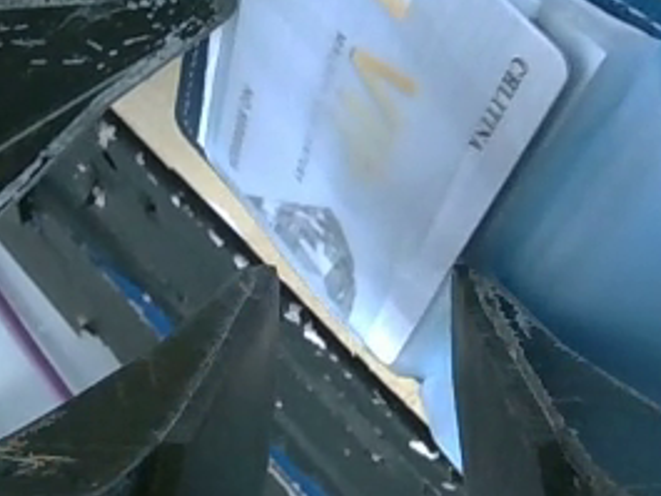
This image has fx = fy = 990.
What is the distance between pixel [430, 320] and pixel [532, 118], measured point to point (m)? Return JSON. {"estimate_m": 0.051}
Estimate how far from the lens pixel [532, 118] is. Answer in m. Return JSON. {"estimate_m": 0.118}
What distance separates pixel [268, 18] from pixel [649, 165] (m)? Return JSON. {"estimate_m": 0.070}
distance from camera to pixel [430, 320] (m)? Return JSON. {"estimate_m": 0.160}
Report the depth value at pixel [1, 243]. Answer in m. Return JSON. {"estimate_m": 0.364}
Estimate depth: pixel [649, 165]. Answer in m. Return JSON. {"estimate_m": 0.110}
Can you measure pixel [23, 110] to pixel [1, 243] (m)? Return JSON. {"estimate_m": 0.215}
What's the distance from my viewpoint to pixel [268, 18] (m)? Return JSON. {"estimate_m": 0.155}
